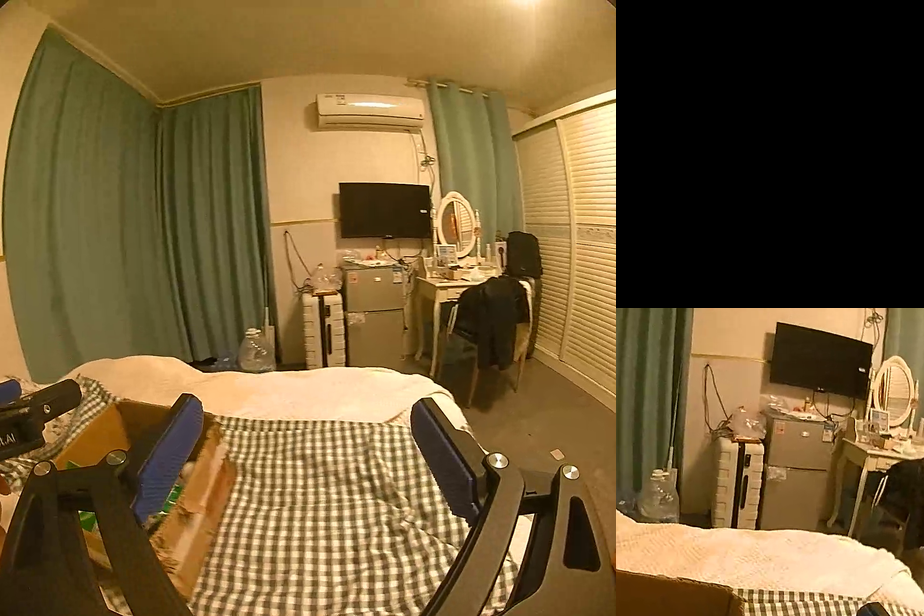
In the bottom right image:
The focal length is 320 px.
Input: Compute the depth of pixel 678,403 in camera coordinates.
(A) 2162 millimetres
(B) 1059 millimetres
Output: A
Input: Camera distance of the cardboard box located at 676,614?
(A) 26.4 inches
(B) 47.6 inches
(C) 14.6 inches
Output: C
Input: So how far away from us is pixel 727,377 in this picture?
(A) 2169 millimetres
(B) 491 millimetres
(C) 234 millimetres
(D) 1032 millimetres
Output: A
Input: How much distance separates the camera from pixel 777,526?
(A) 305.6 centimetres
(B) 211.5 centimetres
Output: B
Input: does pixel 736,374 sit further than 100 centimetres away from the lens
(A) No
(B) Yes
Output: B
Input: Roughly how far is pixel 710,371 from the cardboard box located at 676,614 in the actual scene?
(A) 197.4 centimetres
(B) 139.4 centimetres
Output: A
